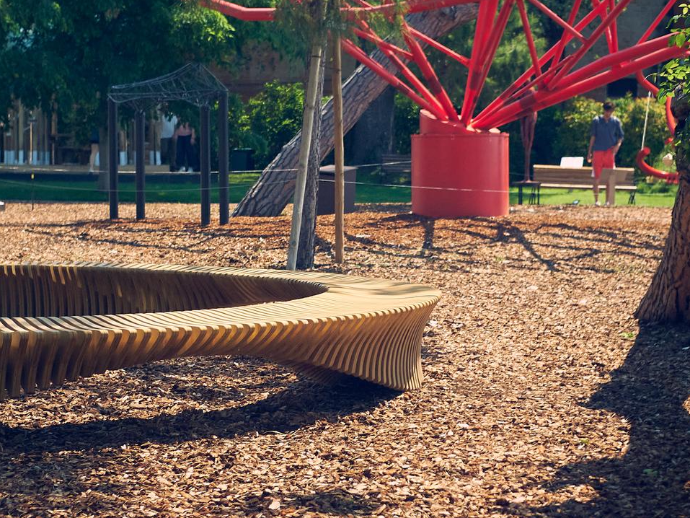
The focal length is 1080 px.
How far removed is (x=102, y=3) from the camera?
61.0 feet

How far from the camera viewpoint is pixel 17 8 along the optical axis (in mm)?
17750

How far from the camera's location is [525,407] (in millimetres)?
5312

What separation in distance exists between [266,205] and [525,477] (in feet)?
32.0

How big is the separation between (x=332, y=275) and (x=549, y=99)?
24.0 feet

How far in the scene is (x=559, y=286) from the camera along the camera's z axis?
9.02 meters

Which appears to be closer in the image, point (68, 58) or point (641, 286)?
point (641, 286)

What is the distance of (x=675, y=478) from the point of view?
13.7 ft

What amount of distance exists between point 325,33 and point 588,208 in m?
8.81

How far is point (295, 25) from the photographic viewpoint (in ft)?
26.7

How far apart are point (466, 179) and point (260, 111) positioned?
11.2 m

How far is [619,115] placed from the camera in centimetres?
2400

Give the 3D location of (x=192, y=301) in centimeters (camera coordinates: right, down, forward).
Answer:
(-88, 25, 617)

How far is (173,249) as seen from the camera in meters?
10.4

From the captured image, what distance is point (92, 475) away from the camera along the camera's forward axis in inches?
154

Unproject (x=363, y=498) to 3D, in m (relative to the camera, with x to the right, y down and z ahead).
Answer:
(0.06, 0.84, 3.81)

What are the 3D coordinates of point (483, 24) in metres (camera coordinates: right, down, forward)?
(1.75, -2.98, 13.89)

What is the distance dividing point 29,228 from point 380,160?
406 inches

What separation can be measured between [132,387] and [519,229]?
25.1ft

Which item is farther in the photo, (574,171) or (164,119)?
(164,119)

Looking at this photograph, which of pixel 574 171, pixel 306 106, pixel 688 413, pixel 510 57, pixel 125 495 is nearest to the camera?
pixel 125 495

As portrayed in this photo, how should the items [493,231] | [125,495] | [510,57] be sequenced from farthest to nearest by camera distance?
[510,57]
[493,231]
[125,495]

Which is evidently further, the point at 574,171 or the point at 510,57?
the point at 510,57
